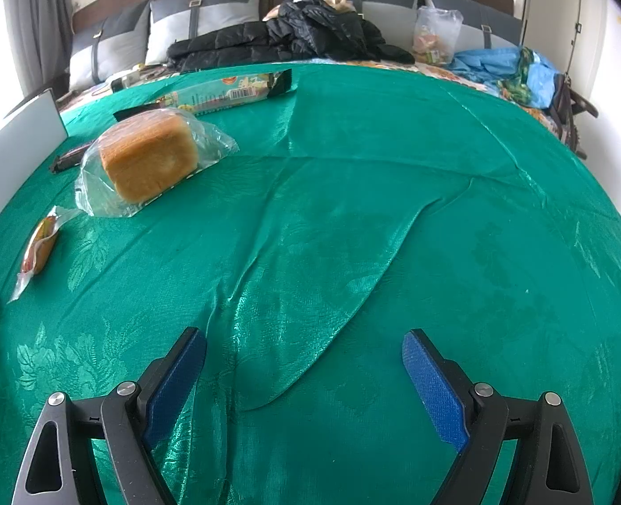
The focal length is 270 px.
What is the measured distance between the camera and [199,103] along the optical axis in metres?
0.26

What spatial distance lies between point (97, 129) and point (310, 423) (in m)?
0.44

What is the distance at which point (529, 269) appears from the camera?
136mm

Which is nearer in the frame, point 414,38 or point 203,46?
point 203,46

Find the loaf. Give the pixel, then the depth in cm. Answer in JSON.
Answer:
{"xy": [149, 162], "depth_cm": 14.9}

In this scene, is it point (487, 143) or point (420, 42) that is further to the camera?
point (420, 42)

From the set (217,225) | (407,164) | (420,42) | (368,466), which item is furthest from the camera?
(420,42)

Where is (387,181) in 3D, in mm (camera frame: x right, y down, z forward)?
(53, -49, 180)

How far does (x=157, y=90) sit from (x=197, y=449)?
0.50 meters

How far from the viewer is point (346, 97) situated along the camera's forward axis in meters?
0.28

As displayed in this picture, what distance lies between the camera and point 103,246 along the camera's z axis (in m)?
0.14

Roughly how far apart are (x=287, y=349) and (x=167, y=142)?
148 mm

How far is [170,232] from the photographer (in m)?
0.15

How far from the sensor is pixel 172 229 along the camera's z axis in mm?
152

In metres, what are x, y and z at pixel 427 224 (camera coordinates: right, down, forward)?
(0.071, -0.017, 0.156)

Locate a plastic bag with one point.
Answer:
(435, 37)

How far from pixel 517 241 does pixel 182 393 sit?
0.683 feet

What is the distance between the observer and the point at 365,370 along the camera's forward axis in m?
0.10

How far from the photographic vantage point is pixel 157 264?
0.445ft
